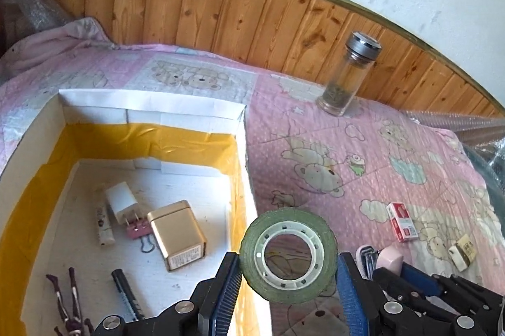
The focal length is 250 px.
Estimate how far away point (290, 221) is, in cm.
12.6
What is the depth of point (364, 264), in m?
0.245
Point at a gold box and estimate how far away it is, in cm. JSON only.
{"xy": [181, 240], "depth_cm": 21.9}
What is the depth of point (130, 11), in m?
0.389
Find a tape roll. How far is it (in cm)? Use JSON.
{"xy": [309, 227], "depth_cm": 12.5}
